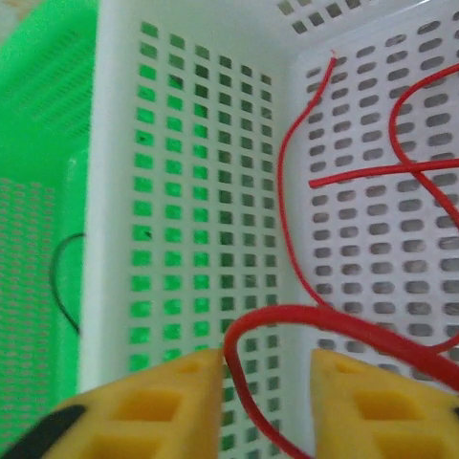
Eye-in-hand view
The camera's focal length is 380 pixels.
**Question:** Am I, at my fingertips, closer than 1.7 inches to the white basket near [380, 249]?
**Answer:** no

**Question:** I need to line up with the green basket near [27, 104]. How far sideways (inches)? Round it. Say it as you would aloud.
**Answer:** left eight inches

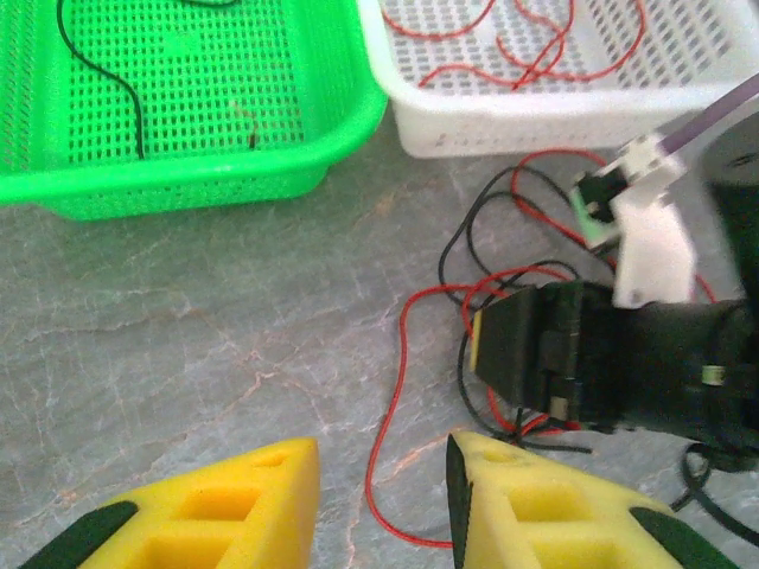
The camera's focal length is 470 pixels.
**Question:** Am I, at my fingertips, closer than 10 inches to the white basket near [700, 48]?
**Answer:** no

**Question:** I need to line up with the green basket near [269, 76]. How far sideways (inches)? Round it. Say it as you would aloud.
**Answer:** left four inches

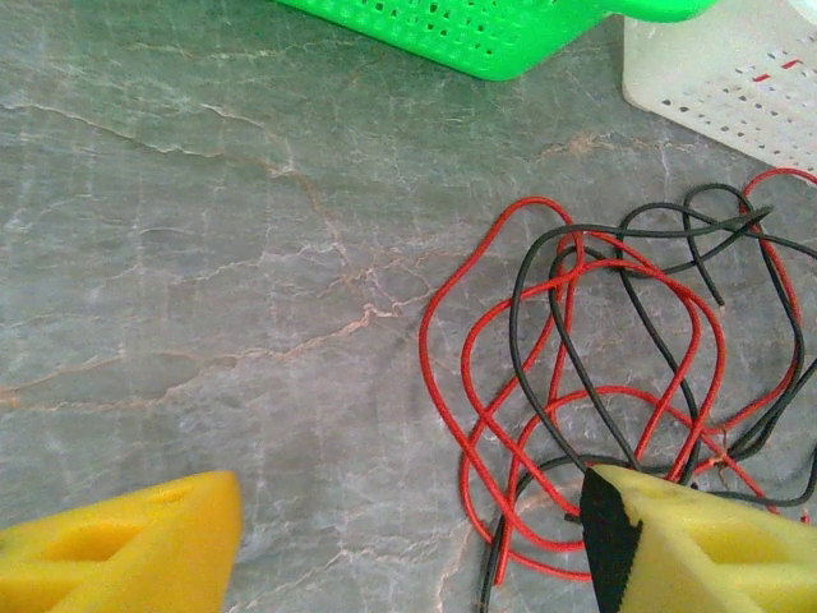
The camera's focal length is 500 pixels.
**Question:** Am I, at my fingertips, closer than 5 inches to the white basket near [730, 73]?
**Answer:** no

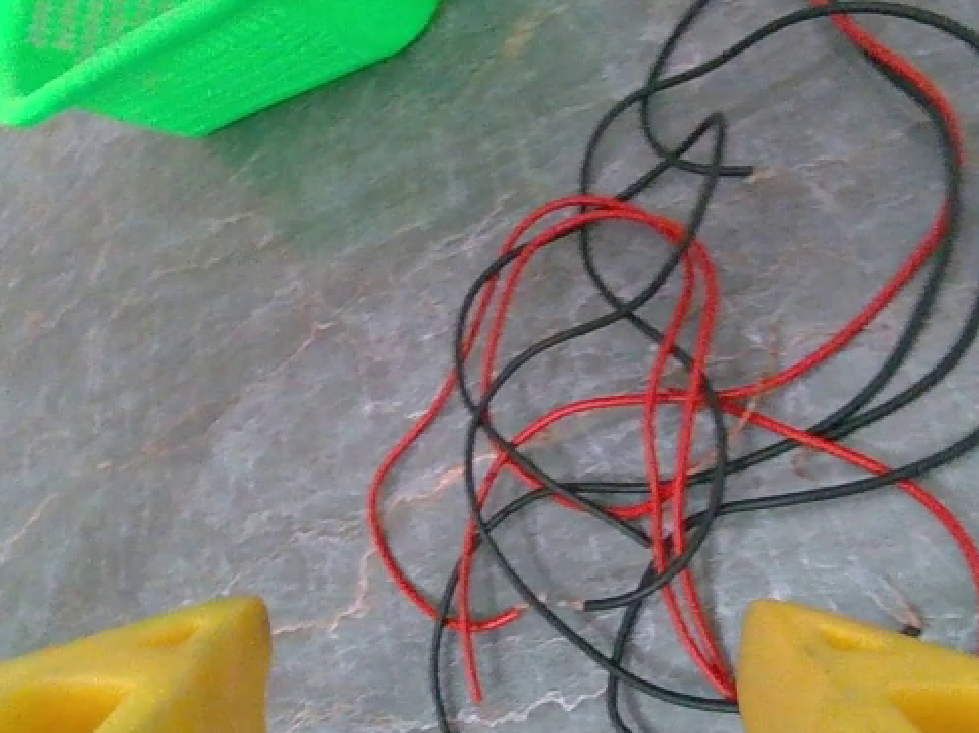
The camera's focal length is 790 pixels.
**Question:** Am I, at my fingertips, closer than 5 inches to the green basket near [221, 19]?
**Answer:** no

